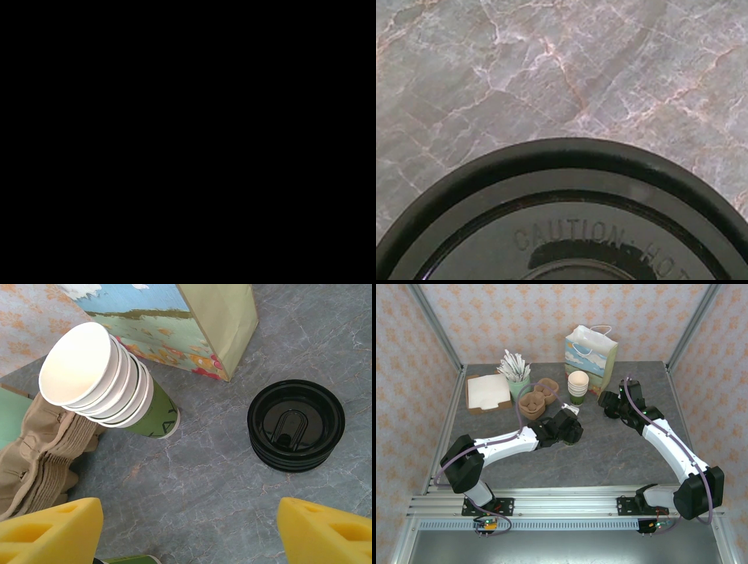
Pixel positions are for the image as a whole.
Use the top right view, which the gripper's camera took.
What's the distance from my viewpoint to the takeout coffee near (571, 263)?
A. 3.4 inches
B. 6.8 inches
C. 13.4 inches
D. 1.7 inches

A

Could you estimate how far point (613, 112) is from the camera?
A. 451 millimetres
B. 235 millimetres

B

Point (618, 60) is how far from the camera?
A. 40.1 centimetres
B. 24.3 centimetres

B

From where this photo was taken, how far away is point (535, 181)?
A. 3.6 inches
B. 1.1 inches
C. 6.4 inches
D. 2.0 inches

A

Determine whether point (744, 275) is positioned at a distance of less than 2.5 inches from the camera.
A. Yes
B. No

B

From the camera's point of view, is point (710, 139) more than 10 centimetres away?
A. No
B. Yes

B

